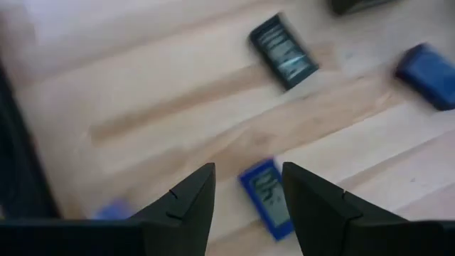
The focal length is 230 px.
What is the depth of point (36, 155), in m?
0.18
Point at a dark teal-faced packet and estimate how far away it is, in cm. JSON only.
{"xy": [284, 51], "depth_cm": 20.0}
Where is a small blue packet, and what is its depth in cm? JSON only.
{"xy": [267, 199], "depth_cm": 19.4}
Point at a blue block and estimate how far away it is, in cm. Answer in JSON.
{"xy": [426, 65], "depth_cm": 20.9}
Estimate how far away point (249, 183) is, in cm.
19.4
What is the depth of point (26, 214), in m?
0.17
